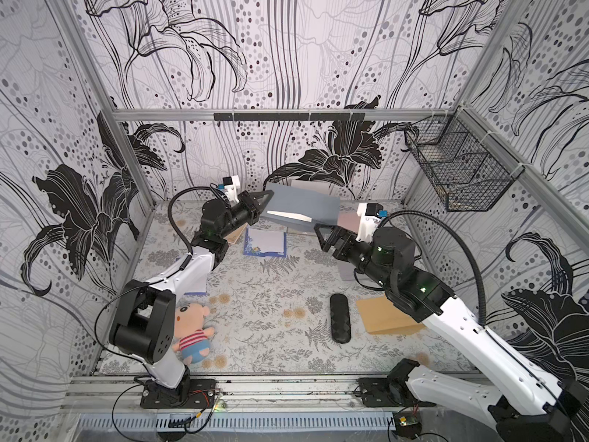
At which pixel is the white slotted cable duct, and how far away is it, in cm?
(83, 419), 72.1 cm
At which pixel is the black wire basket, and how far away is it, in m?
(460, 159), 0.912 m
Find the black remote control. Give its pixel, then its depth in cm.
(339, 302), 90.7 cm
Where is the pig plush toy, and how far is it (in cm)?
(192, 344), 78.1 cm
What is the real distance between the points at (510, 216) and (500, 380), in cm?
53.1
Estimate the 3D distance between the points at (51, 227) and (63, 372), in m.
0.410
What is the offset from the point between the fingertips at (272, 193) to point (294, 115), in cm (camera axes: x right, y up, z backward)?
8.1, 29.2, -16.1
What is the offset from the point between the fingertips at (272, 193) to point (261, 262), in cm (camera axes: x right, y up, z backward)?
-3.4, -23.3, -25.3
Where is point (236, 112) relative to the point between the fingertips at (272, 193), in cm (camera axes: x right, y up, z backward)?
-12.1, 30.4, -15.9
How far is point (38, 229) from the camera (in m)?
0.655
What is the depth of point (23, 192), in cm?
61.2
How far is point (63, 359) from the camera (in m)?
0.751
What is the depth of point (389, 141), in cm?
104.8
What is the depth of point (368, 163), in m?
1.127
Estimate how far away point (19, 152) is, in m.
0.600
